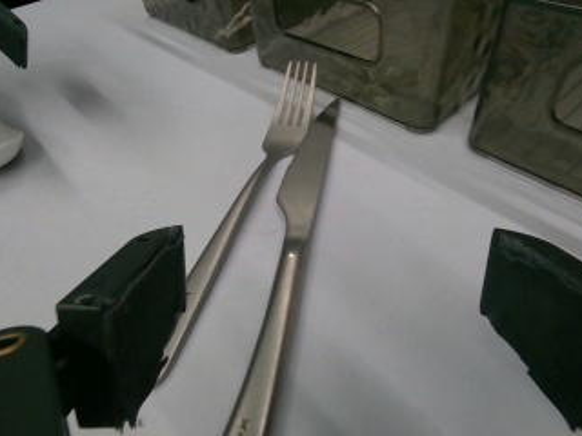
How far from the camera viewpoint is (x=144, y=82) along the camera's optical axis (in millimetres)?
298

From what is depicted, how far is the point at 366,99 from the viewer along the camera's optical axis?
0.770ft

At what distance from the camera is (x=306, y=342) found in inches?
5.79

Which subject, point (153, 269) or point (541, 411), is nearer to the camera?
point (153, 269)

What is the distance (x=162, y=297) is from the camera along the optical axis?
0.270 feet

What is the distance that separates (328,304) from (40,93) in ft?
0.949

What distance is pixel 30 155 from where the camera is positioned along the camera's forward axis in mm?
251

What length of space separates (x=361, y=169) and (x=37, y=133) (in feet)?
0.724

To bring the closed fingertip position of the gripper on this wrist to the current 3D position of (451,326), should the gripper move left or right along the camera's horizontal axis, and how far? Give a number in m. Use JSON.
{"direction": "right", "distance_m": 0.049}

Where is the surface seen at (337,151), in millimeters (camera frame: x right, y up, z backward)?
(26, 37, -218)

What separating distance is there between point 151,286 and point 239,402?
77 mm

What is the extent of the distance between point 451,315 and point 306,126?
0.445 feet

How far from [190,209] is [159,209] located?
17 mm

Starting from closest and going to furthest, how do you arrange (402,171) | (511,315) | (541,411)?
(511,315) → (541,411) → (402,171)

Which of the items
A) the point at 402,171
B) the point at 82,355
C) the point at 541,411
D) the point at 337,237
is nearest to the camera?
the point at 82,355

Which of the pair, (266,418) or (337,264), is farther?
(337,264)

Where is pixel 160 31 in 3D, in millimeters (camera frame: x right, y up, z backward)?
(-120, 172, -363)

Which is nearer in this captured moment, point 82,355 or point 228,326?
point 82,355

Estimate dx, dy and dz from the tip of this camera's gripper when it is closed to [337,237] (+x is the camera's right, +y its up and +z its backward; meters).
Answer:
(0.011, 0.000, -0.066)

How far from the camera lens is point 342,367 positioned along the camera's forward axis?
139 mm

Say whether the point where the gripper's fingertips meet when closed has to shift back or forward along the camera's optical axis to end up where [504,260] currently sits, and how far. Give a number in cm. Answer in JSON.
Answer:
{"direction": "back", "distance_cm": 2.4}

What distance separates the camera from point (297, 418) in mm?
130

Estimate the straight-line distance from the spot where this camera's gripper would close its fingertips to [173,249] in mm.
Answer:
43

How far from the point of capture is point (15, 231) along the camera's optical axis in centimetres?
20.6

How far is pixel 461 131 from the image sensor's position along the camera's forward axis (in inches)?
8.55

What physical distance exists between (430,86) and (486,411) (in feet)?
0.495

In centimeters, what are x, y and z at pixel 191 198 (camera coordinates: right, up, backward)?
(-5.2, 1.0, -20.6)
